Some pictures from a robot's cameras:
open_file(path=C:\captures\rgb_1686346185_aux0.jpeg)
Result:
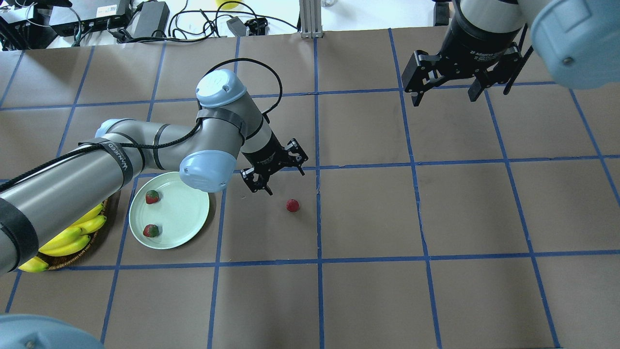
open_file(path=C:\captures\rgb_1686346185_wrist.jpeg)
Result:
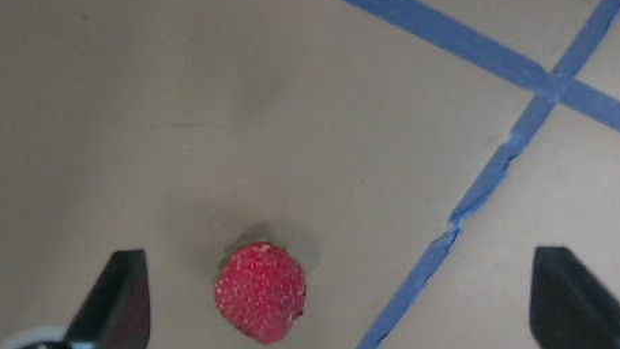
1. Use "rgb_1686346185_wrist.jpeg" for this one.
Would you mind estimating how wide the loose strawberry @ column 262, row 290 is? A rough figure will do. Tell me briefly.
Looks like 3 centimeters.
